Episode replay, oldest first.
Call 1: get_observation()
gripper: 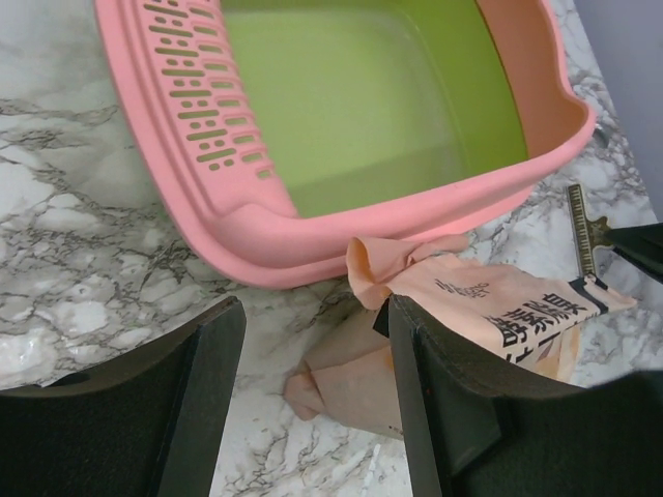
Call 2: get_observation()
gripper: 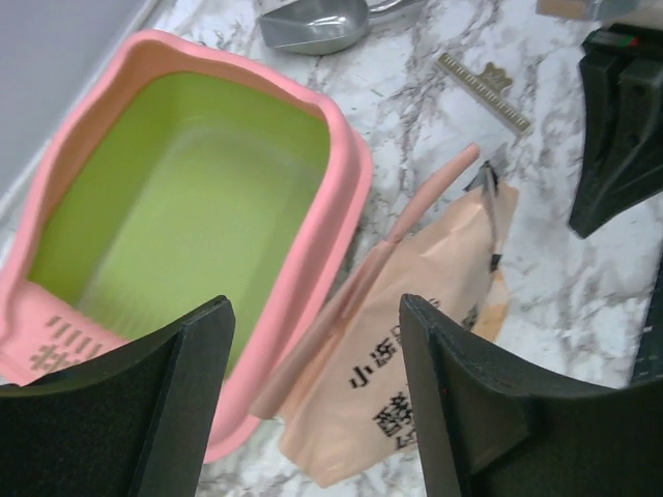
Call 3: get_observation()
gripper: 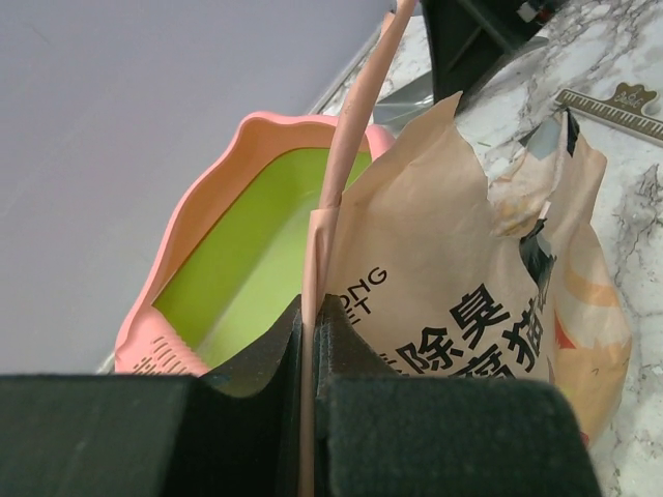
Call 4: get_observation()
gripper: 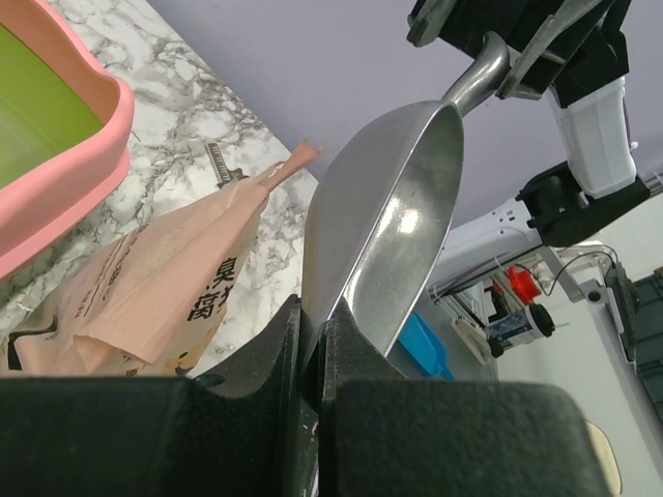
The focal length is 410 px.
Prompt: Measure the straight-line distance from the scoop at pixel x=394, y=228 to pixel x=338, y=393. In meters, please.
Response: About 0.169 m, straight-line.

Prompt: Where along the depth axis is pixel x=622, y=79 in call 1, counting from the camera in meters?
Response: That's 0.681 m.

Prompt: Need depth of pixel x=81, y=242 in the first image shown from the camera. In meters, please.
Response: About 0.277 m from the camera.

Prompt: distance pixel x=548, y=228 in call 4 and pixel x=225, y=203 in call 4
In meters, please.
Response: Around 0.457 m, point to point.

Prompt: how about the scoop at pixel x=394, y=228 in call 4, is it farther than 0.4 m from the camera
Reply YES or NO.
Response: NO

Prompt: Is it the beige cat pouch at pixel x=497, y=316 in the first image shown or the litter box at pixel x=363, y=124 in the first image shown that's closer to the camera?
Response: The beige cat pouch, it seems.

